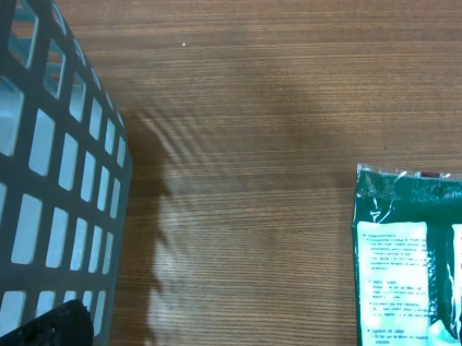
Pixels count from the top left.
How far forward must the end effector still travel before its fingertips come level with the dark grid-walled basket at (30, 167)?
Roughly 6.3 centimetres.

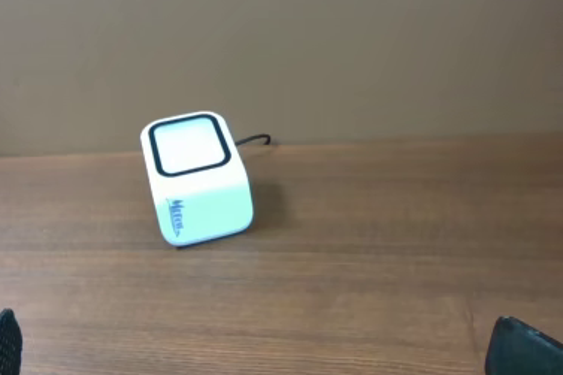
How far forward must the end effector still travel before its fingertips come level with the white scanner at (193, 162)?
Roughly 34.6 centimetres.

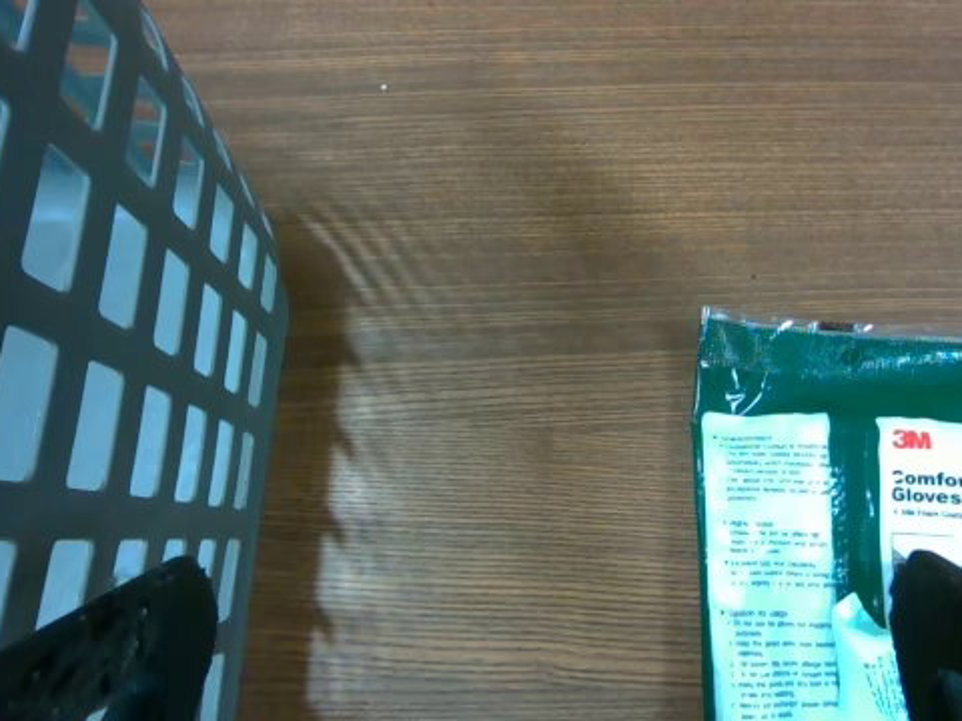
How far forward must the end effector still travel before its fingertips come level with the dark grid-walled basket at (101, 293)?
Roughly 6.4 centimetres.

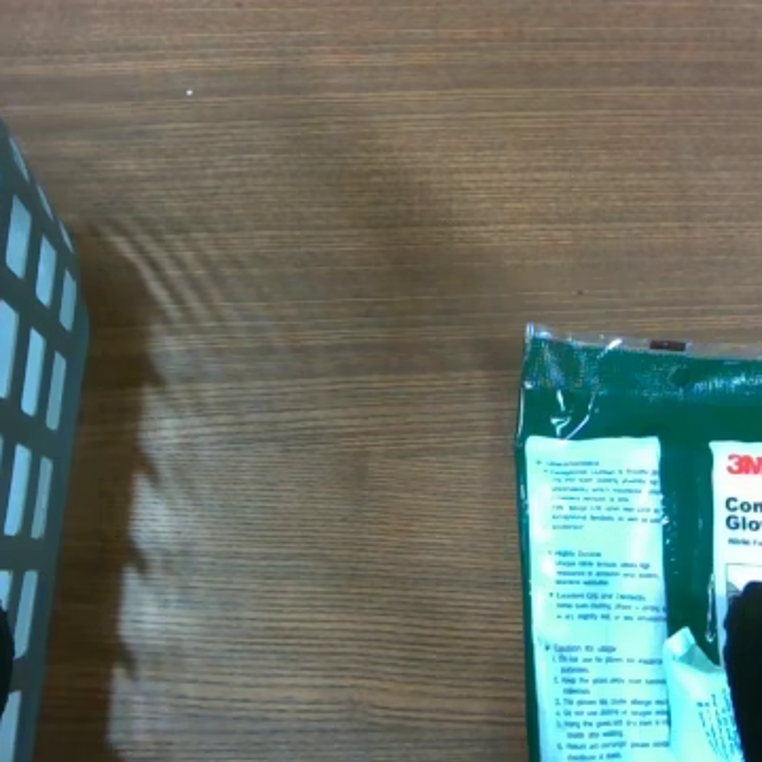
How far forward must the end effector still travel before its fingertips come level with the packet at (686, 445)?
Roughly 16.1 centimetres.

